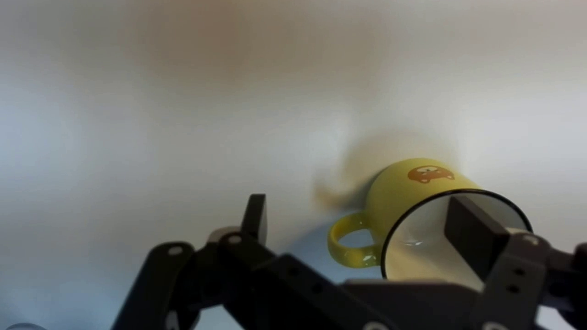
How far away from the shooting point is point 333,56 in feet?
0.829

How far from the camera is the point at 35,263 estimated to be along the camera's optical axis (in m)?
0.317

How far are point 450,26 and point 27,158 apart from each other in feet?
1.153

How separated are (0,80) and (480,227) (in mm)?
337

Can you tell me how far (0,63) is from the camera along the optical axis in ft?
0.835

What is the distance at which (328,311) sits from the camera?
75mm

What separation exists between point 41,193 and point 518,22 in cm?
40.6

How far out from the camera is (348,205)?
296mm

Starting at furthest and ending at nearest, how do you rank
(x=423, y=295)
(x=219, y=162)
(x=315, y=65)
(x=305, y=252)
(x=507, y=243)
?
(x=305, y=252) → (x=219, y=162) → (x=315, y=65) → (x=507, y=243) → (x=423, y=295)

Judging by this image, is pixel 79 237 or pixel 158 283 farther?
pixel 79 237

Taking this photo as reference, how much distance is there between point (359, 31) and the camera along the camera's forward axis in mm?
247

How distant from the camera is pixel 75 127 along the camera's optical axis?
272 mm

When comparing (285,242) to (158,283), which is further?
(285,242)

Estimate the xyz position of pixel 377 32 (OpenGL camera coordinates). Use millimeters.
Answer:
(60, 99, -247)

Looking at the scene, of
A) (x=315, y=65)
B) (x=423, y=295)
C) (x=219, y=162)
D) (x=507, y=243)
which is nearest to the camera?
(x=423, y=295)

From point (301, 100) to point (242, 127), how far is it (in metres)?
0.052

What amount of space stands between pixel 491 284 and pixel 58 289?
382 millimetres

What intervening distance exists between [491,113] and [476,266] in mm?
177

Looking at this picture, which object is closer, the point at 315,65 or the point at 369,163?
the point at 315,65

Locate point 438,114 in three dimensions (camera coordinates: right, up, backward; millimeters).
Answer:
(114, 41, -268)

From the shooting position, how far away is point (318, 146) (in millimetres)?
278

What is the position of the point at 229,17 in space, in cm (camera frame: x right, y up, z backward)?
(-4.7, 10.8, -24.3)

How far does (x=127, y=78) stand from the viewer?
0.847 ft
